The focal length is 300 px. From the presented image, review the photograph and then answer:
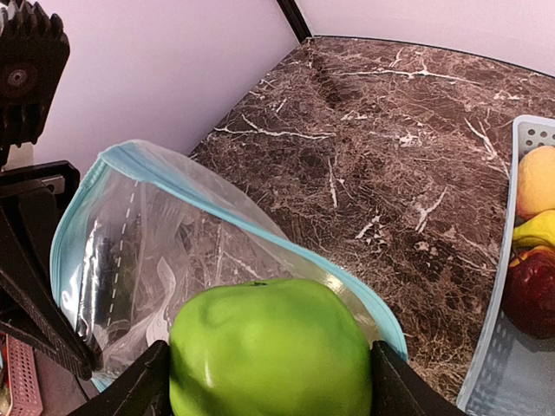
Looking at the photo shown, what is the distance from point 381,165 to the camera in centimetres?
37.3

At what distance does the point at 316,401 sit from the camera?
6.9cm

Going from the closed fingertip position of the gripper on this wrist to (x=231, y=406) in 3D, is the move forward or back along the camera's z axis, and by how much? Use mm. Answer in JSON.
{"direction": "back", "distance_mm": 26}

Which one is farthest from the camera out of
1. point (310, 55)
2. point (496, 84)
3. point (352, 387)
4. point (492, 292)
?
point (310, 55)

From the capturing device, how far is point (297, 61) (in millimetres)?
620

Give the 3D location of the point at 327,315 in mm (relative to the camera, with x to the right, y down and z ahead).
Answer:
(17, 32, 84)

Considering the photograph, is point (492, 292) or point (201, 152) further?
point (201, 152)

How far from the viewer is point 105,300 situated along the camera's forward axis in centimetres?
8.7

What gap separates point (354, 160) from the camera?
401 mm

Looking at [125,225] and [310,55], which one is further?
[310,55]

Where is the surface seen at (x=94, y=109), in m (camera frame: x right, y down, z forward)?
(-0.339, -0.192, 0.487)

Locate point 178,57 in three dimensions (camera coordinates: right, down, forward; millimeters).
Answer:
(-192, -318, 551)

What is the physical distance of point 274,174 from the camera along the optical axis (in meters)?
0.459

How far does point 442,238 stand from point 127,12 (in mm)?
644

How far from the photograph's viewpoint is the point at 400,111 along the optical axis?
40.7cm

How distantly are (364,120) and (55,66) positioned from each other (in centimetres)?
42.4

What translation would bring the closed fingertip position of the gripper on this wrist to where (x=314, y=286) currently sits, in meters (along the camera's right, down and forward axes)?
(0.014, -0.026, 0.001)

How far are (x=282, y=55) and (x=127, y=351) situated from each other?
0.765 meters

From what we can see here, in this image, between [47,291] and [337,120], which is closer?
[47,291]

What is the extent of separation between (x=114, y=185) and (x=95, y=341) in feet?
0.188

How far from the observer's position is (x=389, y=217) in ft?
1.089

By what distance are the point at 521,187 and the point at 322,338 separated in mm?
276

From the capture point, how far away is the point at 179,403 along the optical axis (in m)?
0.074

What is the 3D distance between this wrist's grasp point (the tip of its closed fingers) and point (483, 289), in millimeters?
260

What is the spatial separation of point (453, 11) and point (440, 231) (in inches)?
15.89

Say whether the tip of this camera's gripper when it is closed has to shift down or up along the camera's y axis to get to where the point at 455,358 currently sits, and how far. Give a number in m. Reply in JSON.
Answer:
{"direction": "down", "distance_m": 0.090}

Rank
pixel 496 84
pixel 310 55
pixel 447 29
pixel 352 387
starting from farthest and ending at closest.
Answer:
pixel 310 55
pixel 447 29
pixel 496 84
pixel 352 387
